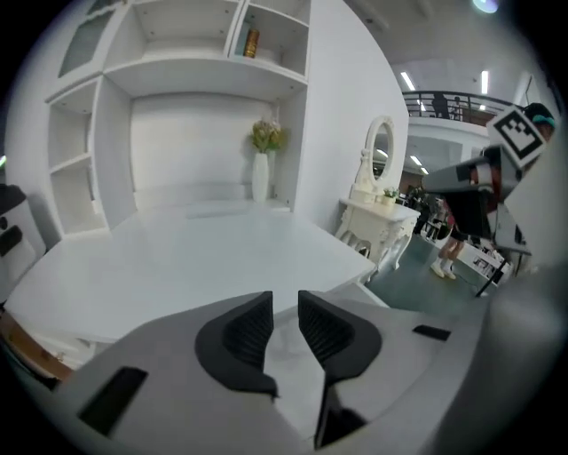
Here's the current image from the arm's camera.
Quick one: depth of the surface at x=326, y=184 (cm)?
90.6 cm.

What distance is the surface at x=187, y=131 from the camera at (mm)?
423 mm.

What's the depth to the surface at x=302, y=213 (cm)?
91.0 cm.

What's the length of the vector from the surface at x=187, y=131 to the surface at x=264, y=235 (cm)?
56.1 cm.

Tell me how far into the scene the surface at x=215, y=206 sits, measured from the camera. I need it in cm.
50.3 cm.

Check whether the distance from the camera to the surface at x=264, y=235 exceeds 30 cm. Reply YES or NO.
YES.

